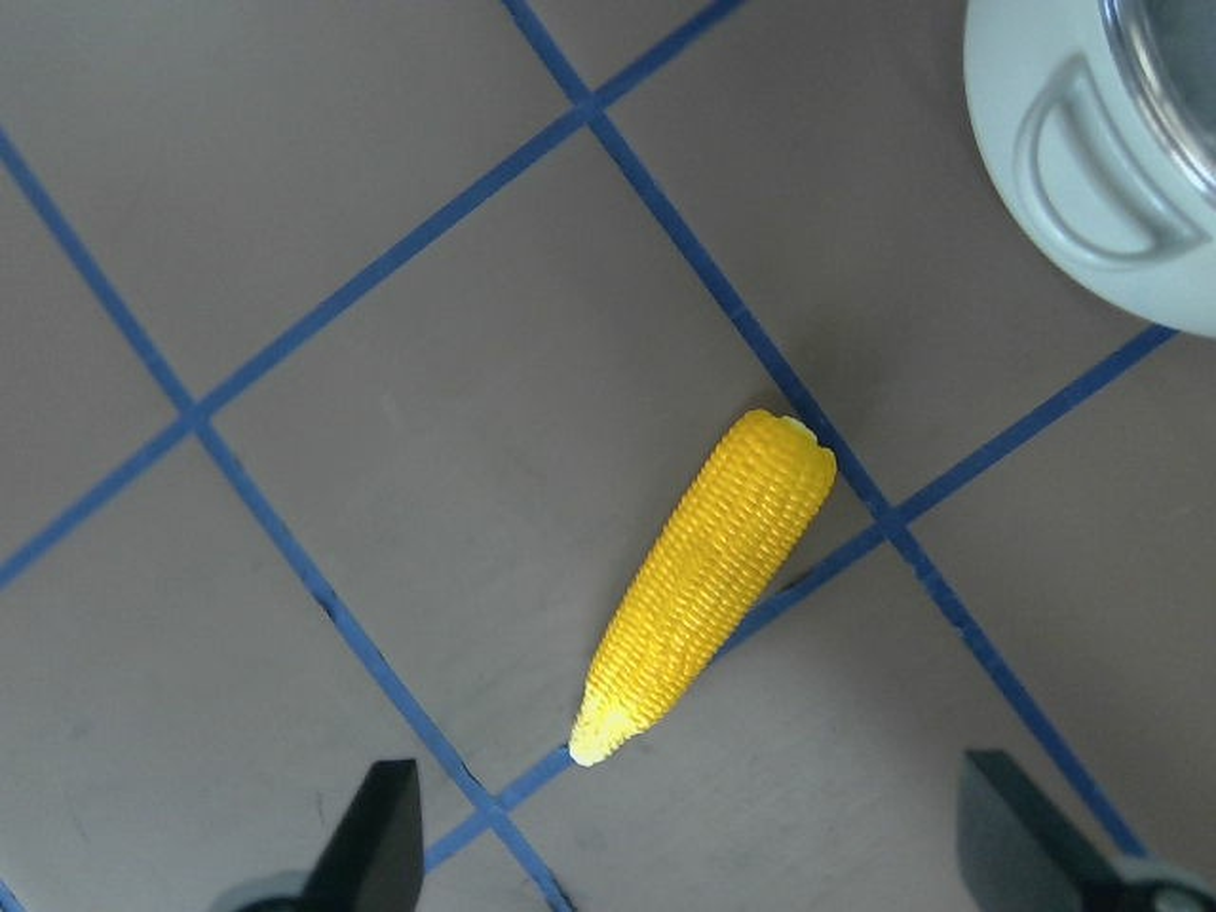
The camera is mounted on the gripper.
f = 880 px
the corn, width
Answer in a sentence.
It's about 4.8 cm across.
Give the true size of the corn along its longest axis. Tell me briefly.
close to 18.5 cm
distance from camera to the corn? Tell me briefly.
Roughly 36.9 cm.
